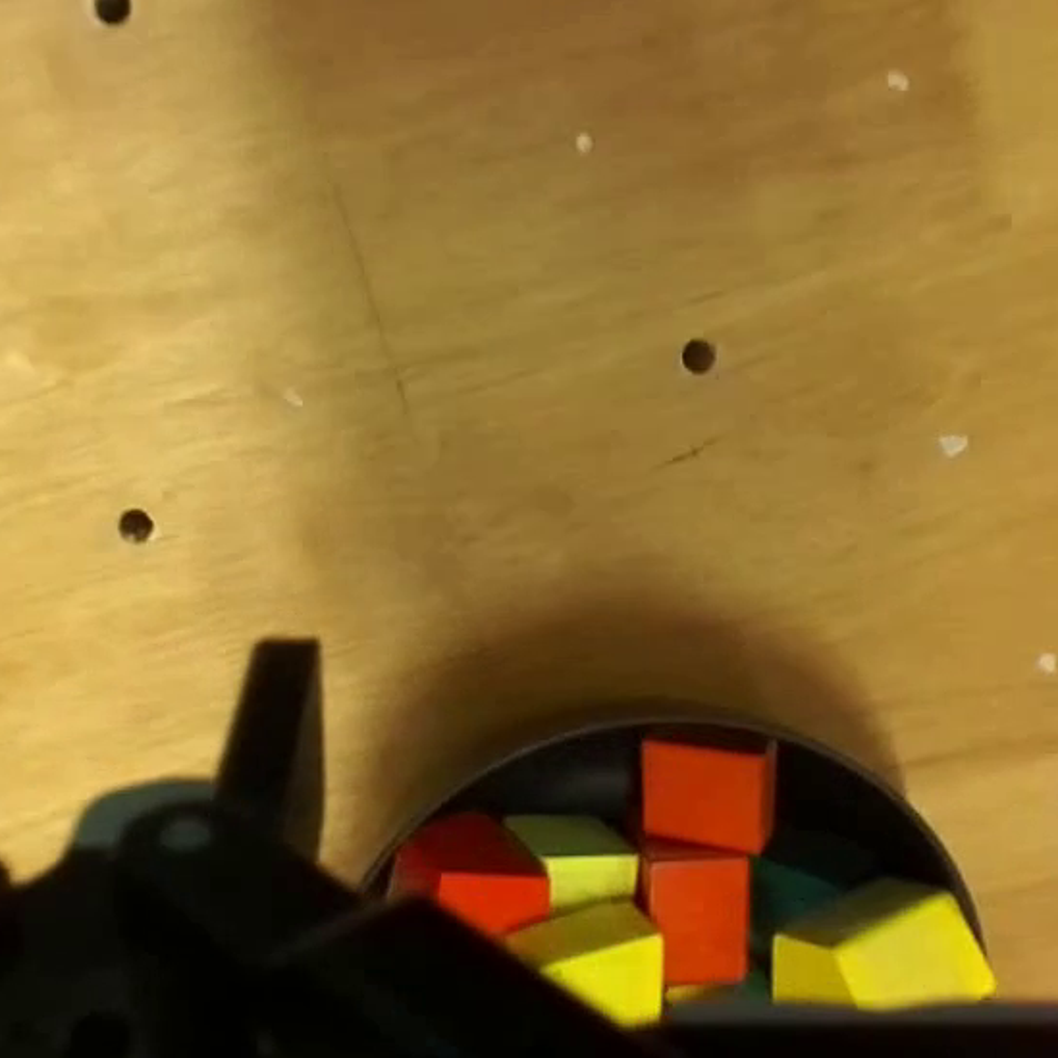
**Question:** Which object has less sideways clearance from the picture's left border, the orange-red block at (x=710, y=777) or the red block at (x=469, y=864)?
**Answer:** The red block

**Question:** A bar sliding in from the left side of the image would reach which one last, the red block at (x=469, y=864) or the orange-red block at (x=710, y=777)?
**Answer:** The orange-red block

